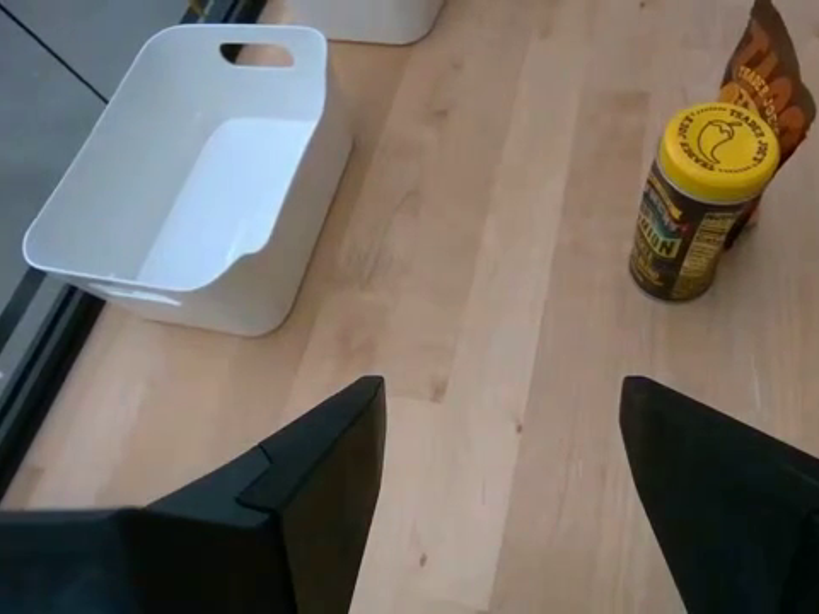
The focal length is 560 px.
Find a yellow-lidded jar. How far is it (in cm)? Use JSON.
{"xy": [714, 167], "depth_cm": 23.0}
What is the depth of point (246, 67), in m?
0.396
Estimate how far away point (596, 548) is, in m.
0.273
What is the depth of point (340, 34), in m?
0.468
